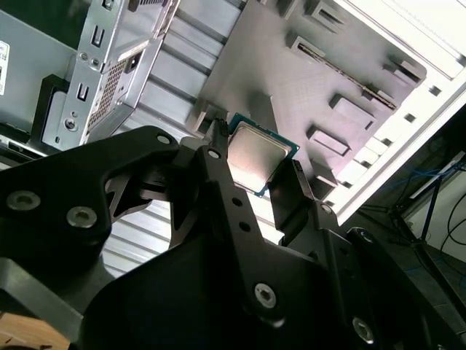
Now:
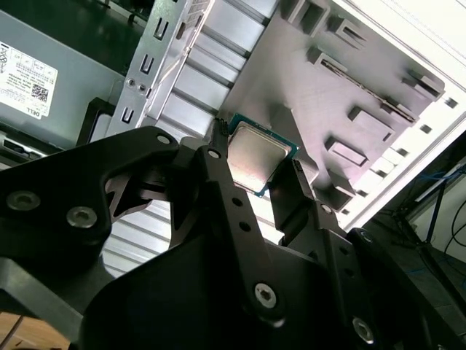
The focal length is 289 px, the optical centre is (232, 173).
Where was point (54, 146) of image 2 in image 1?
[12, 127]
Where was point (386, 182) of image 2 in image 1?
[370, 173]
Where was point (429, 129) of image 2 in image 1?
[413, 118]
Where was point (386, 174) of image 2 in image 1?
[370, 165]
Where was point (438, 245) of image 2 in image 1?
[434, 243]
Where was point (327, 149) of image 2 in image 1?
[308, 138]
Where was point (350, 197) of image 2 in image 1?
[332, 188]
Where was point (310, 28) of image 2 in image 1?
[285, 9]
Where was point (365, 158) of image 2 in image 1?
[347, 148]
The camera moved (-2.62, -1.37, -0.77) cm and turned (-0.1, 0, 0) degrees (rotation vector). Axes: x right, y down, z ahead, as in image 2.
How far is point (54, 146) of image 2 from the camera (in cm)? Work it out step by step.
In image 1: (12, 127)
Lens distortion: small
Without the rotation = (12, 127) rotated by (0.1, 0, 0) degrees = (12, 126)
Disparity in x = 12 - 54 = -42 px
Pixels from centre = 12 - 232 = -220 px
Depth = (focal length * move right - pixels from centre * move ahead) / disparity = (289 * (-2.62) - (-220) * (-0.77)) / (-42) = (-757.18 - 169.4) / (-42) = -926.58 / (-42) = 22.1 cm
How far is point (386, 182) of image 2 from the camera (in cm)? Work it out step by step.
In image 1: (370, 173)
Lens distortion: small
Without the rotation = (370, 173) rotated by (0.1, 0, 0) degrees = (370, 172)
Disparity in x = 370 - 386 = -16 px
Pixels from centre = 370 - 232 = 138 px
Depth = (focal length * move right - pixels from centre * move ahead) / disparity = (289 * (-2.62) - 138 * (-0.77)) / (-16) = (-757.18 - (-106.26)) / (-16) = -650.92 / (-16) = 40.7 cm
